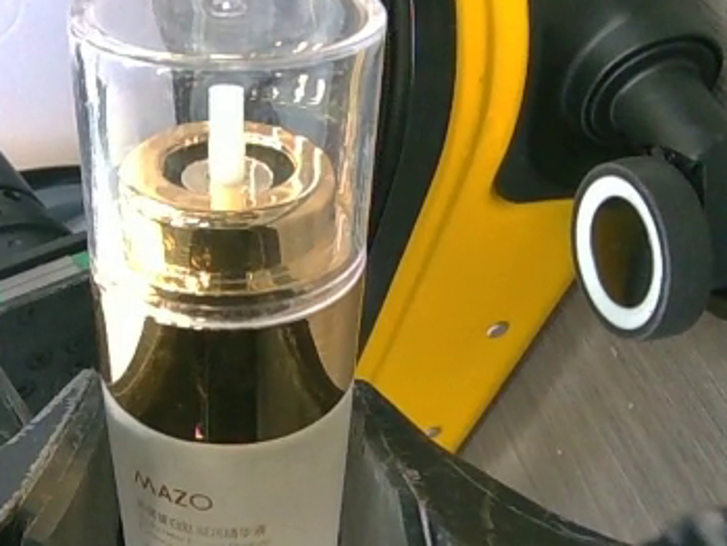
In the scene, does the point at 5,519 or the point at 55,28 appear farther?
the point at 55,28

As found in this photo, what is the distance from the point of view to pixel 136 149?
9.2 cm

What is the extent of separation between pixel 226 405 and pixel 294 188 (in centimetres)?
3.1

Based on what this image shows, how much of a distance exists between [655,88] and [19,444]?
0.696ft

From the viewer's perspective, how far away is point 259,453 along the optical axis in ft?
0.364

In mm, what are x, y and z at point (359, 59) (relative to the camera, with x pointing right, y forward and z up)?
(-1, 94, 24)

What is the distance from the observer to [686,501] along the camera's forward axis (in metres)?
0.306

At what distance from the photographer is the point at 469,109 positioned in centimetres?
24.1

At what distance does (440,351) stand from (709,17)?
0.503ft

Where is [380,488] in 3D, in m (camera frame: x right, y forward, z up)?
(0.002, 0.092, -0.024)

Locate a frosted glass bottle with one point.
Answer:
(226, 476)

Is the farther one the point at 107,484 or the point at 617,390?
the point at 617,390

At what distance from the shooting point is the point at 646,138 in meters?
0.252

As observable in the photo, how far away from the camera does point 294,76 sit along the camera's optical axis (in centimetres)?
8.9

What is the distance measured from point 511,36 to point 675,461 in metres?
0.168

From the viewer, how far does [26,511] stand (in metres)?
0.079

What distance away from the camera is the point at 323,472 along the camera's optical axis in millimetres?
120

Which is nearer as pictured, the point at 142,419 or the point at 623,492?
the point at 142,419
